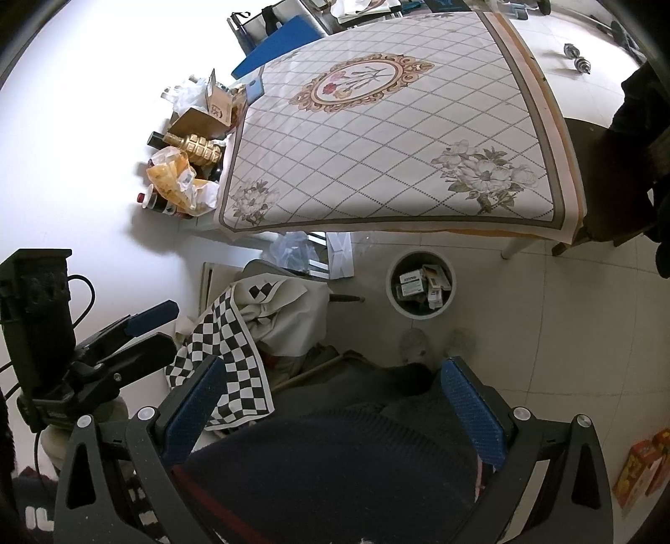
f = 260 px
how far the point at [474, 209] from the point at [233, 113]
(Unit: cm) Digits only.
83.6
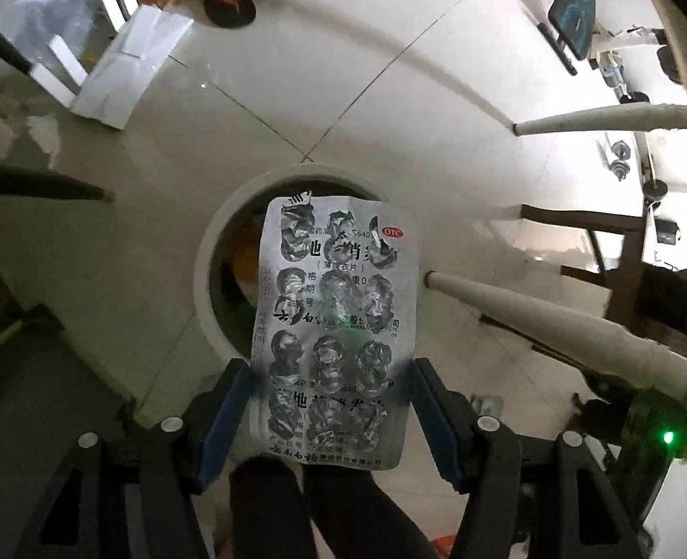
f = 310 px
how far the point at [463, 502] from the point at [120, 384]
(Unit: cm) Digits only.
145.5
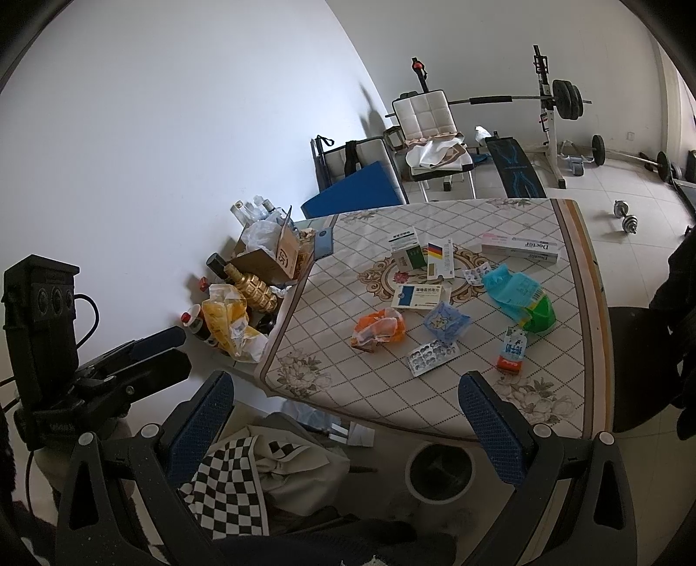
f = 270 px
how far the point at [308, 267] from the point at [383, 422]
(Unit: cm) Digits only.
57.4
